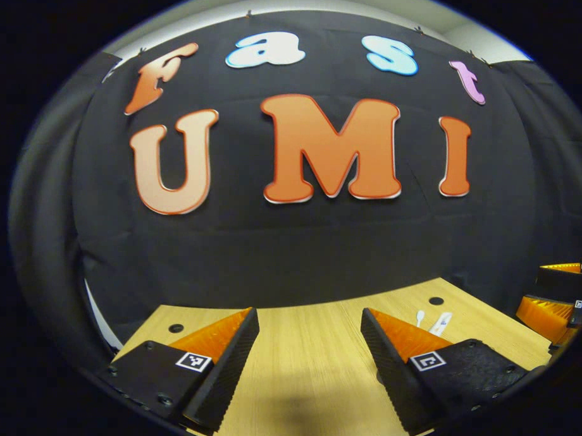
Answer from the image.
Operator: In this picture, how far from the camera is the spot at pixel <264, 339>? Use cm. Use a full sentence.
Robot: Measured from the camera, the spot at pixel <264, 339> is 37.8 cm away.
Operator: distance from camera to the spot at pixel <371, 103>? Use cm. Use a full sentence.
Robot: The range from the camera to the spot at pixel <371, 103> is 34.6 cm.
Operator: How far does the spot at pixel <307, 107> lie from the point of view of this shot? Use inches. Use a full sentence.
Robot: Along the camera's viewing axis, the spot at pixel <307, 107> is 13.5 in out.
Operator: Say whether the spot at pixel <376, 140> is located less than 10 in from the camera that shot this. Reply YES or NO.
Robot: NO
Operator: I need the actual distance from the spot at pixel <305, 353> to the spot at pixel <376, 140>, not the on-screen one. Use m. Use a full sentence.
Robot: The 3D distance between the spot at pixel <305, 353> and the spot at pixel <376, 140> comes to 0.528 m.
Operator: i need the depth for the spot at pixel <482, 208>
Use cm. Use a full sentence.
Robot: The distance between the lens and the spot at pixel <482, 208> is 43.2 cm.
